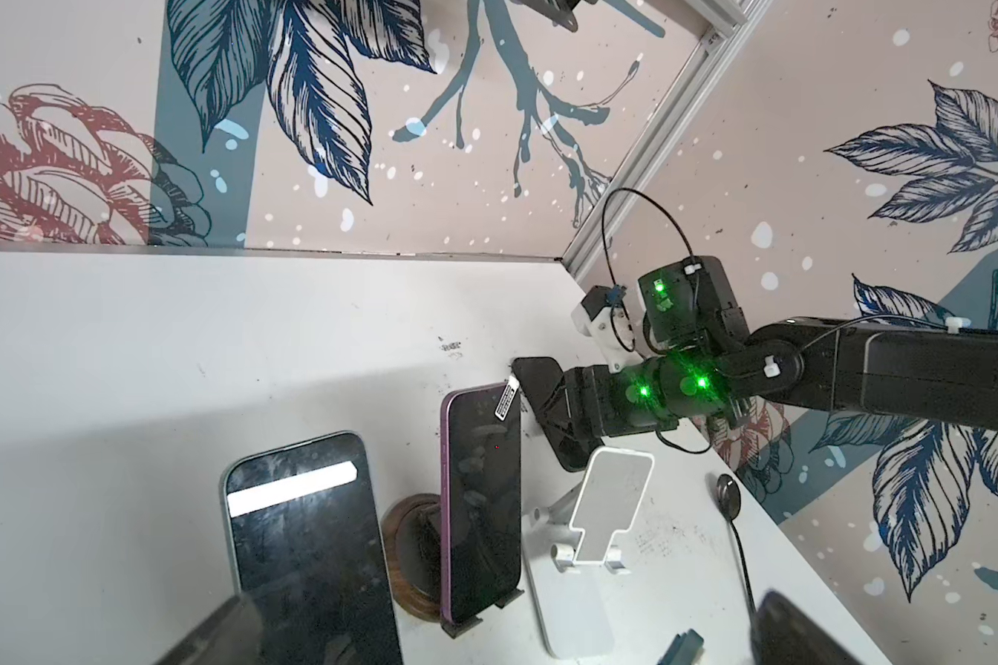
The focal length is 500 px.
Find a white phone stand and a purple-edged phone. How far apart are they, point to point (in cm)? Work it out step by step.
White phone stand: at (572, 533), depth ≈ 40.4 cm
Purple-edged phone: at (477, 427), depth ≈ 33.8 cm
Offset across the image ≈ 11.7 cm
Depth offset = 40.4 - 33.8 = 6.6 cm
Straight-line distance = sqrt(offset across the image^2 + depth offset^2) = sqrt(11.7^2 + 6.6^2) = 13.4 cm
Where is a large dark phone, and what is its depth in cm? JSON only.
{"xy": [309, 560], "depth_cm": 23.9}
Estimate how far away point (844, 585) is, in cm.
67.0
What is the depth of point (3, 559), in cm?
27.0
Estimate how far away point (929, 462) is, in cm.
59.4
